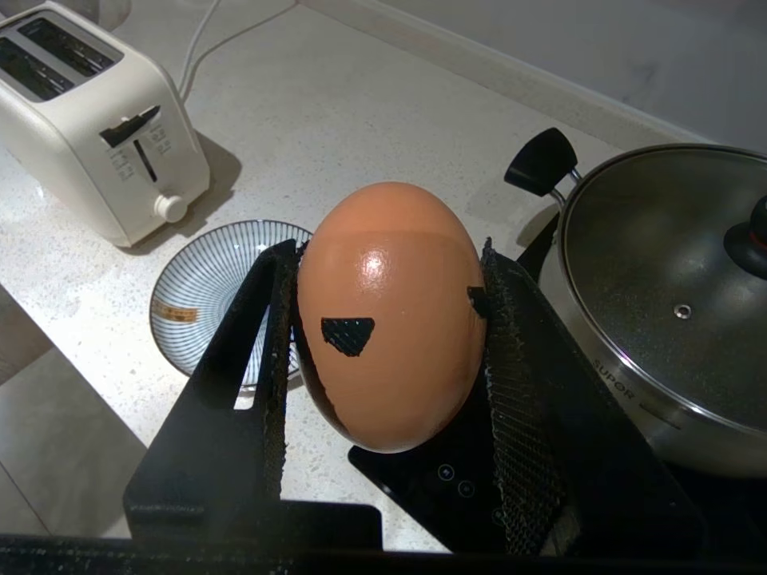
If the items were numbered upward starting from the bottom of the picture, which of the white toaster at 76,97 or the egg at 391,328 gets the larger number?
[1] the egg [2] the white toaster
[2] the white toaster

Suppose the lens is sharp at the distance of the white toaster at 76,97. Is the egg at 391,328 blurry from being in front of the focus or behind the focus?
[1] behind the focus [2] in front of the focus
[2] in front of the focus

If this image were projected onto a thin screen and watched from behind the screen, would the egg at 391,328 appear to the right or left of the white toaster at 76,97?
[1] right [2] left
[2] left

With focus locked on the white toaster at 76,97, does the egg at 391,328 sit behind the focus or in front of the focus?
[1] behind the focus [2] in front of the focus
[2] in front of the focus

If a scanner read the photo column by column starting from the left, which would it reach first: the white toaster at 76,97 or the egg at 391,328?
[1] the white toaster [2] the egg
[1] the white toaster

